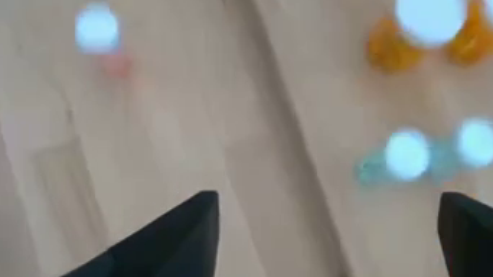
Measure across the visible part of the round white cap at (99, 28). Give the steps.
True size ~ 2.6 cm
Edges: (75, 28), (118, 28)
Size in the image = 118 - 75 = 43 px
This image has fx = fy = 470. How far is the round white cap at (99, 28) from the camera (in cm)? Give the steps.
Distance from the camera = focal length * true size / size in the image = 470 * 2.6 / 43 = 28.4 cm
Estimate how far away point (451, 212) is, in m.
0.103
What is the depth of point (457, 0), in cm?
28.9
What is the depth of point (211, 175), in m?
0.348
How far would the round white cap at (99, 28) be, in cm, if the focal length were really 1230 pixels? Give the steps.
Distance from the camera = focal length * true size / size in the image = 1230 * 2.6 / 43 = 74.4 cm
